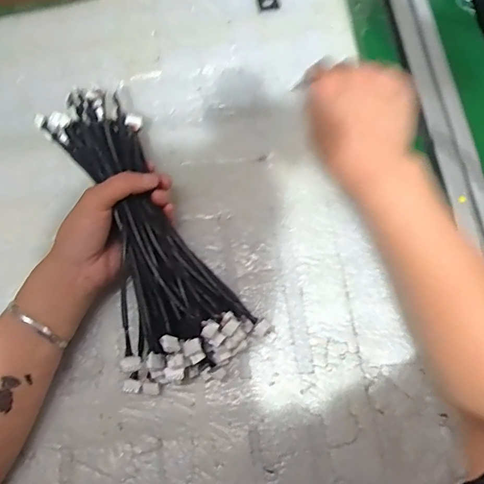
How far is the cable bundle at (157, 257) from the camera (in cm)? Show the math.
Endpoints: (101, 90), (193, 379)
True size ≈ 26.3 cm
Size in pixels = √((193 - 101)² + (379 - 90)²) = 303 px
Focal length ≈ 420 px
Depth = focal length · true size / size in pixels = 420 · 26.3 / 303 = 36.5 cm
